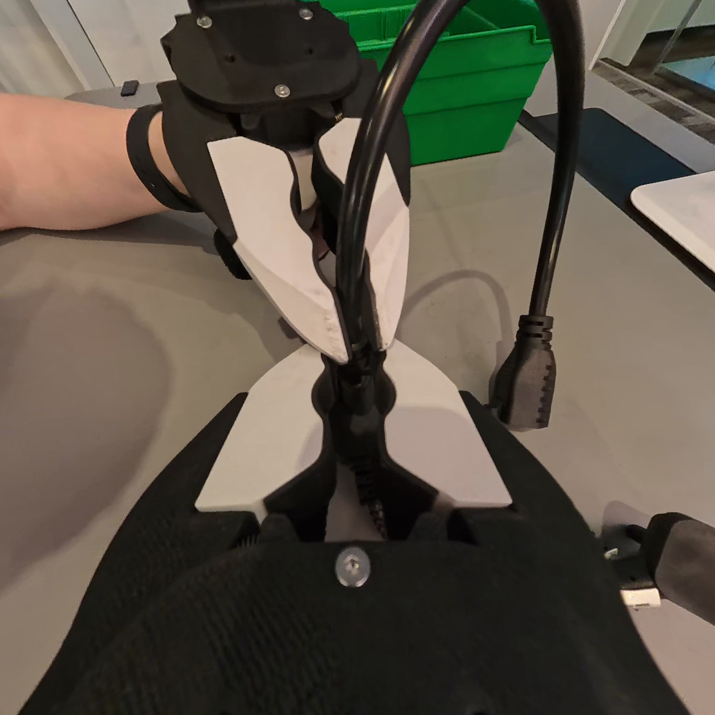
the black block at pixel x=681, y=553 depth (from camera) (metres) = 0.118
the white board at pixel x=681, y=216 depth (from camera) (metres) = 0.275
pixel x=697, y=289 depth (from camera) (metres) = 0.237
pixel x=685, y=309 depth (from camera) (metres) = 0.227
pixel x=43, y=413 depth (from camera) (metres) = 0.194
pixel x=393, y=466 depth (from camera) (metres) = 0.072
